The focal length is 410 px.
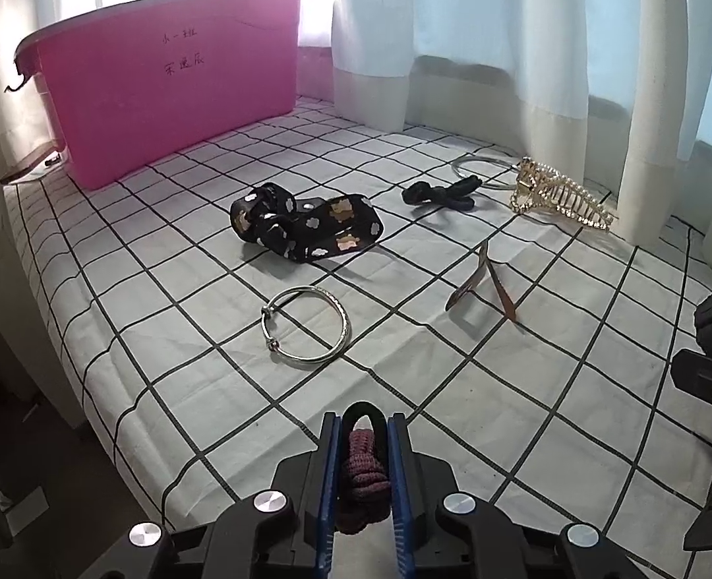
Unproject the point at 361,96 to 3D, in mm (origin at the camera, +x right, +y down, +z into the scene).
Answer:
(6, -224, 432)

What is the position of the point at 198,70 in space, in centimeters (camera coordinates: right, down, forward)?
(-17.0, -24.0, 36.9)

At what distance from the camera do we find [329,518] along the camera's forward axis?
0.240ft

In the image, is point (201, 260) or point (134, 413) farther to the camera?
point (201, 260)

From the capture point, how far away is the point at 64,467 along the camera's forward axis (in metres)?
0.807

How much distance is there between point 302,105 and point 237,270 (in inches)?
15.59

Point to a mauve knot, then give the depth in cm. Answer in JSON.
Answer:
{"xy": [361, 476], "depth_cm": 9.6}

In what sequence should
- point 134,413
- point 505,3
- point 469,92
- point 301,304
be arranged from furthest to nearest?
point 469,92 > point 505,3 > point 301,304 > point 134,413

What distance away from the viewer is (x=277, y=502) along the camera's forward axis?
73 millimetres

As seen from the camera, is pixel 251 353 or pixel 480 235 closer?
pixel 251 353

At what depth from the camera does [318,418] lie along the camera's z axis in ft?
0.518

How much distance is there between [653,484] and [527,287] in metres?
0.132

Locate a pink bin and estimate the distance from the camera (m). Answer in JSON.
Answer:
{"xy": [173, 84], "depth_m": 0.357}

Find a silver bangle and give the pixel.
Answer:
(305, 328)

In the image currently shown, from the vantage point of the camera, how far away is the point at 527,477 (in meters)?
0.136

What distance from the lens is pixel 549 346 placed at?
0.188 metres

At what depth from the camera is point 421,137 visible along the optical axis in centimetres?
42.2

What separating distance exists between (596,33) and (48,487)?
139.8 cm

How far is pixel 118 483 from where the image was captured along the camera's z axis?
790mm

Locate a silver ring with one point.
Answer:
[480, 167]

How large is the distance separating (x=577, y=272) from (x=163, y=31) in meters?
0.425

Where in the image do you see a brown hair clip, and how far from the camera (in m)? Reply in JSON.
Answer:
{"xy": [504, 297], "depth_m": 0.211}

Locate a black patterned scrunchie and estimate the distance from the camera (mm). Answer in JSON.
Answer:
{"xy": [308, 229], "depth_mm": 243}
